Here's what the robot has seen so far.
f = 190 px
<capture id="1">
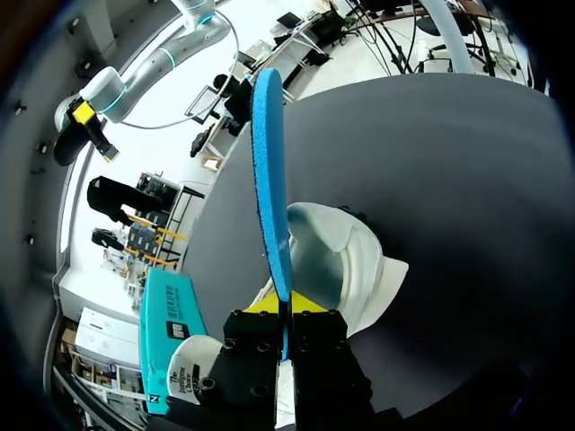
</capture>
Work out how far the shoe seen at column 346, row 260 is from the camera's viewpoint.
10.4 centimetres
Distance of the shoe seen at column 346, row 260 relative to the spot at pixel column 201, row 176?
308.7 centimetres
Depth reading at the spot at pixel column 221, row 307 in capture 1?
37.1 centimetres
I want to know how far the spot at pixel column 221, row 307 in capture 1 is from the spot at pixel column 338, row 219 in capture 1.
36.8 centimetres
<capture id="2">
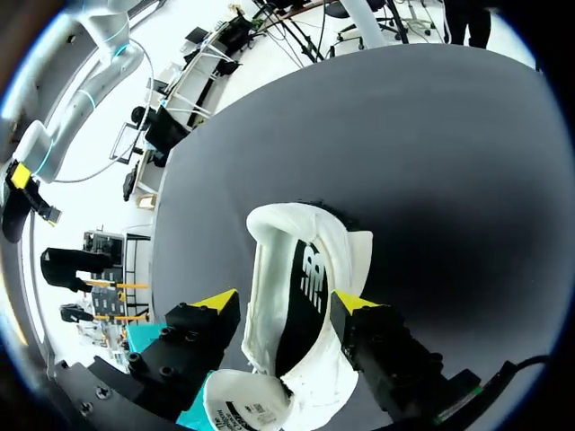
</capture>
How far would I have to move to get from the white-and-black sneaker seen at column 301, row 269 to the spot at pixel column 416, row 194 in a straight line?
14.3 centimetres
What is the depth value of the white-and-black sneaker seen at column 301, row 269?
18.0 centimetres
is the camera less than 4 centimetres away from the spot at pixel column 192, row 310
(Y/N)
N
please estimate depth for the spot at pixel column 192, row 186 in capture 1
273.0 centimetres
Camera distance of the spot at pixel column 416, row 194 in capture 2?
16.3 centimetres
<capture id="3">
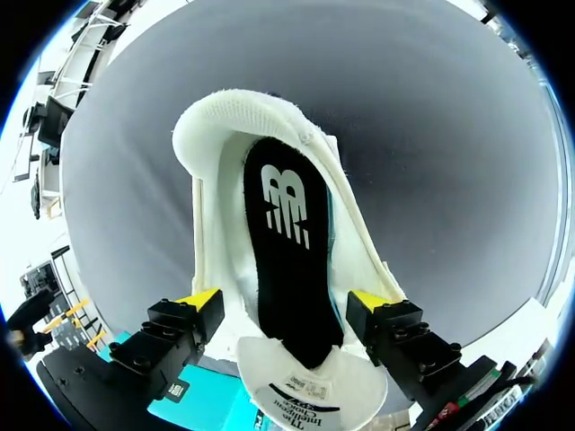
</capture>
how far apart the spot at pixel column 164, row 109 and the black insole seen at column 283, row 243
21.2 centimetres
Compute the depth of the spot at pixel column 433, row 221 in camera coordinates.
14.9 centimetres
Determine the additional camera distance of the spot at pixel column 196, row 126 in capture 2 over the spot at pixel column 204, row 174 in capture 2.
218.2 centimetres
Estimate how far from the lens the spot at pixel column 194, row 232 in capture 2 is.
41.3 centimetres
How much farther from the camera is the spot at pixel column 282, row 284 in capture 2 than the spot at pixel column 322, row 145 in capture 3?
11.3 centimetres
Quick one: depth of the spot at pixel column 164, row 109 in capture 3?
16.6 centimetres
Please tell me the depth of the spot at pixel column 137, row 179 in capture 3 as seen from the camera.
19.3 centimetres
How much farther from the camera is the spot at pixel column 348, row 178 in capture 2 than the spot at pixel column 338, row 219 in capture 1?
10.3 centimetres
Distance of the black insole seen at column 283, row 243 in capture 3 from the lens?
13.4 centimetres
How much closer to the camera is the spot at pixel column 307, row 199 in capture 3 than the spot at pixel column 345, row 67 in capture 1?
173.6 centimetres
